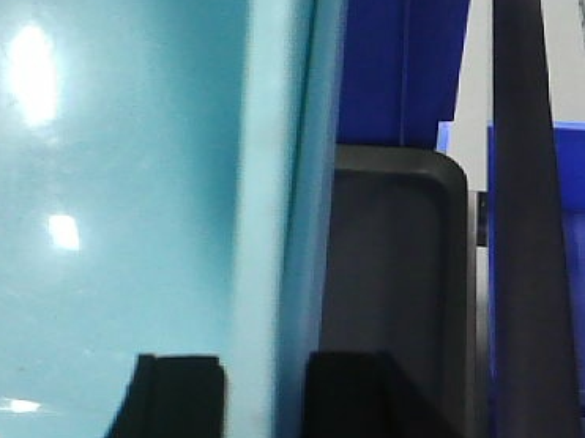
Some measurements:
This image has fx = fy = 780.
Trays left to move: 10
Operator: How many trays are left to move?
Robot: There are 10 trays left to move.
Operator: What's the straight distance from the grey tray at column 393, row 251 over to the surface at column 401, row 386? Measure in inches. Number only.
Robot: 15.6
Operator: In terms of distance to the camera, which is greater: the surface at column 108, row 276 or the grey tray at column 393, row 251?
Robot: grey tray at column 393, row 251
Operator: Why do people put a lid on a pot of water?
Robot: A lid keeps the heat in, so the water boils faster.
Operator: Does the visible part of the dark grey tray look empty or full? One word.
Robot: Empty
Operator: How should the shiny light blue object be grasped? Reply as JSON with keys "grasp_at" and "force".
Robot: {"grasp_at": "rim", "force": "gentle but firm"}
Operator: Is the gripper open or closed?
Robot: The gripper is open, with a gap between its two black fingers.
